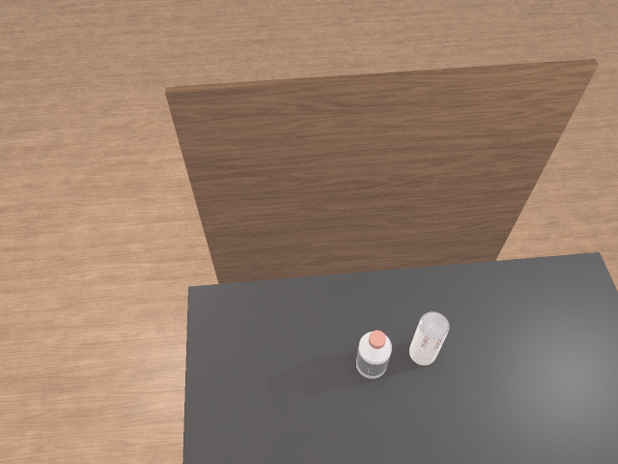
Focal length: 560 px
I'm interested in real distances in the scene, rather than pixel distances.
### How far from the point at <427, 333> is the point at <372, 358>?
around 10.8 cm

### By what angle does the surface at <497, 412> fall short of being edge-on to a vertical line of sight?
around 90°

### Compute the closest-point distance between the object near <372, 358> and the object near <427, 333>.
around 4.8 cm

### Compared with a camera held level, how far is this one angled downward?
around 56°

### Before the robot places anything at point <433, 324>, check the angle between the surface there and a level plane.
around 0°

